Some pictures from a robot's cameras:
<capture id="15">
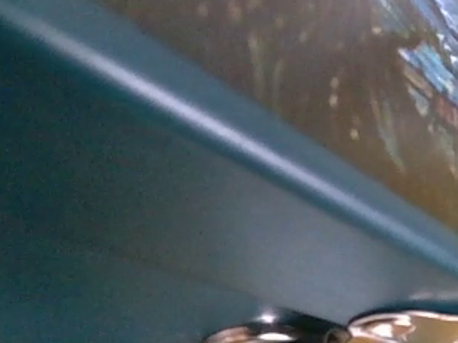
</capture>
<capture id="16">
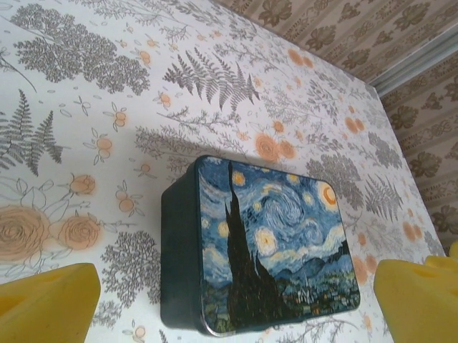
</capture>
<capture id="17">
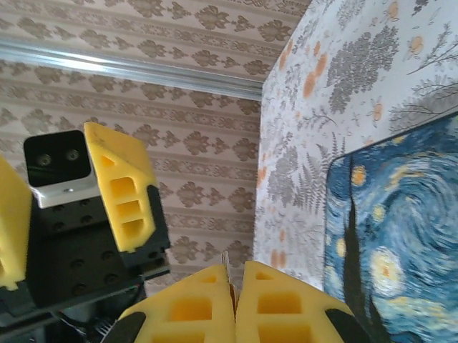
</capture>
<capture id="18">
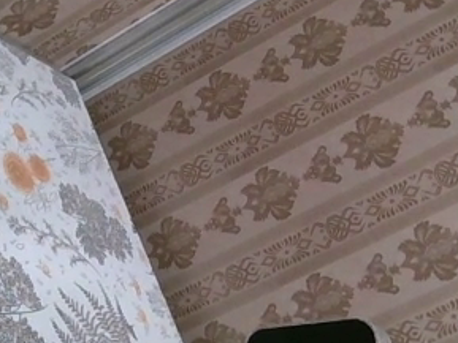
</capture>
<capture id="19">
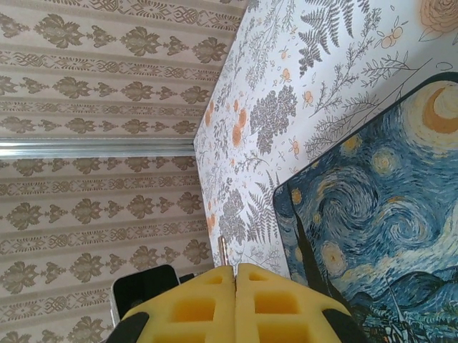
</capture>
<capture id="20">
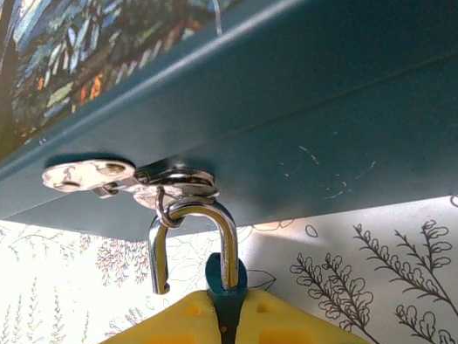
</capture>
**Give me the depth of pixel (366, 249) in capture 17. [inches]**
6.0 inches

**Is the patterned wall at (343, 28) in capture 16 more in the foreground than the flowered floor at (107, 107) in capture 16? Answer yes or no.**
no

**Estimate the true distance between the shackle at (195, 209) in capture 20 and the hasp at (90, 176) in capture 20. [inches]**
1.0 inches

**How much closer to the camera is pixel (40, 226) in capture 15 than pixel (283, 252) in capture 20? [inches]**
2.2 inches

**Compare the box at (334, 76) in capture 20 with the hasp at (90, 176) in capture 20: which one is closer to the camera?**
the box

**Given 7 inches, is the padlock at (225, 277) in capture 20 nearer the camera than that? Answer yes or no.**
yes

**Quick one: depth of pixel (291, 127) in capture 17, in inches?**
19.6 inches

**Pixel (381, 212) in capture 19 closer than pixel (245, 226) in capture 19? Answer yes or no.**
yes

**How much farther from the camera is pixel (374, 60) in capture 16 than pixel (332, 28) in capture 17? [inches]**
13.1 inches

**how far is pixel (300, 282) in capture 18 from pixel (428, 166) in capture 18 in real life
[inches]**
7.7 inches

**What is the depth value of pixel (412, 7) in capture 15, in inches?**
2.5 inches

